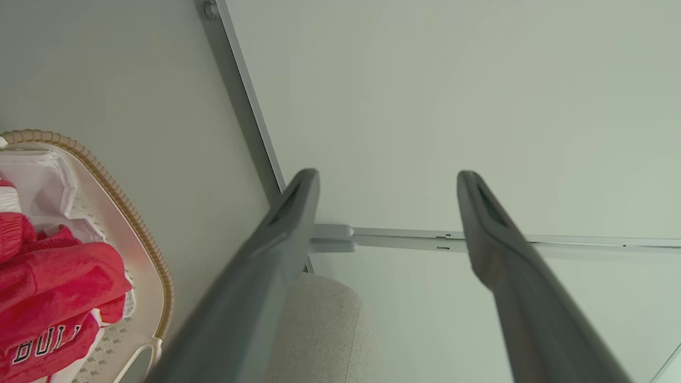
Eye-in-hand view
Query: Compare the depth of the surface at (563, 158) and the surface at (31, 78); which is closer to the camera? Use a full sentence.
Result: In the depth comparison of the surface at (563, 158) and the surface at (31, 78), the closer one is the surface at (31, 78).
